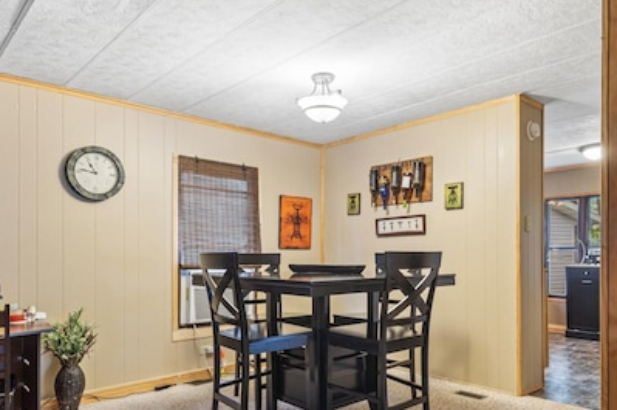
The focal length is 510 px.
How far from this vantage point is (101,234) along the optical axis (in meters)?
4.08

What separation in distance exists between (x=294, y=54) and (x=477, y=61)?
3.83ft

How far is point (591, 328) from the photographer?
20.5 ft

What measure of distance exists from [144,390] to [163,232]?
4.18ft

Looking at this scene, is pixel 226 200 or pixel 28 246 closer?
pixel 28 246

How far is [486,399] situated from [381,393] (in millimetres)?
1403

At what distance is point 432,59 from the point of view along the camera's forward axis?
10.7 feet

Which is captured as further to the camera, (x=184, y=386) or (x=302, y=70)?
(x=184, y=386)

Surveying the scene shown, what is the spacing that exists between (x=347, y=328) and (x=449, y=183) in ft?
5.76

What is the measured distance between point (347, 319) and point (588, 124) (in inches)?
122

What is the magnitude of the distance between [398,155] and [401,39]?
197cm

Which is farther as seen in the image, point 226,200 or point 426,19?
point 226,200

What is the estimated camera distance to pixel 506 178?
3.98m

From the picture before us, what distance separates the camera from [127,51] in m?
3.23

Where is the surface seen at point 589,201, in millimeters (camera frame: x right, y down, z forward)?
(3932, -41, 6974)

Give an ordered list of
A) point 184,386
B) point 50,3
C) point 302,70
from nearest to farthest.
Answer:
1. point 50,3
2. point 302,70
3. point 184,386

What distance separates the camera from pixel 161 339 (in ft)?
14.2

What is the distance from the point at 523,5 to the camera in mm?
2547

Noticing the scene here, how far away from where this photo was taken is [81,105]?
13.3 feet

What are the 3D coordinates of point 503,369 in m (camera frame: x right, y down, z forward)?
(1.52, 1.27, 3.88)

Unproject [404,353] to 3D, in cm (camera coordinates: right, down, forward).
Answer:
(89, 137, 467)

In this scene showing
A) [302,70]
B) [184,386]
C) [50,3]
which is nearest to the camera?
[50,3]

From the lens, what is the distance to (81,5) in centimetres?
264
